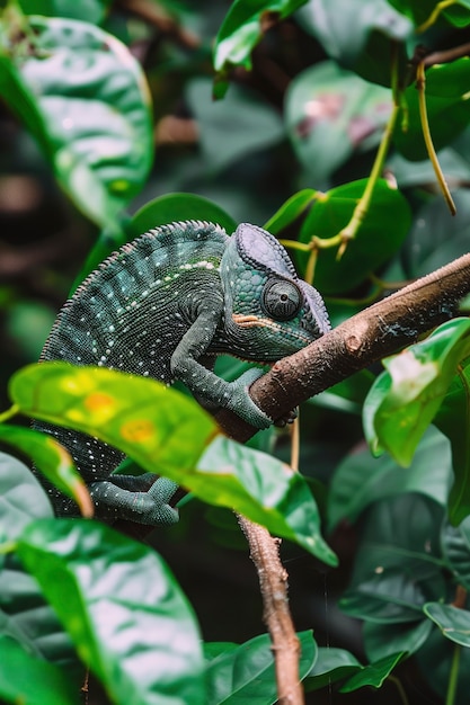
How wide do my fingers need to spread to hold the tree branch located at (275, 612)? about 0.011 metres
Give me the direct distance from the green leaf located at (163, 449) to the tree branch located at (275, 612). about 0.118 metres
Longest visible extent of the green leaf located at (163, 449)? about 0.144 metres
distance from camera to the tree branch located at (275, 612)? about 0.603 metres
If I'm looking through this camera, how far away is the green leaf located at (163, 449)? about 0.528 metres
